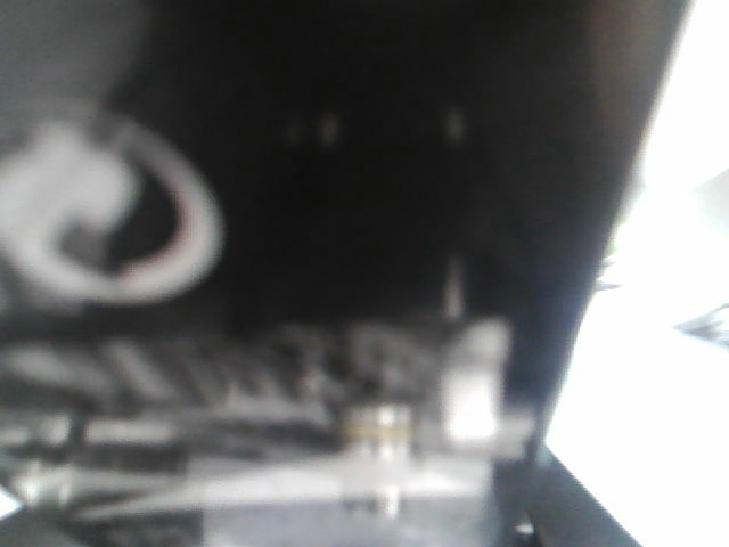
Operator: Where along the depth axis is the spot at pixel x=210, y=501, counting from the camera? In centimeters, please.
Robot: 5.4 cm
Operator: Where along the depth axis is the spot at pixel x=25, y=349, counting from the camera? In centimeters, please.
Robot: 4.4 cm
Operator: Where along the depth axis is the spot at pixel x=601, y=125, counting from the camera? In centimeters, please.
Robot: 3.8 cm
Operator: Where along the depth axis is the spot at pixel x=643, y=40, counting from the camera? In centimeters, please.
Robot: 3.6 cm
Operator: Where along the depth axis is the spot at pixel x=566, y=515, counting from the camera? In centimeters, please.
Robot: 7.3 cm
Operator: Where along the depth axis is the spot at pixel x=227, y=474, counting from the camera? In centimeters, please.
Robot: 5.2 cm
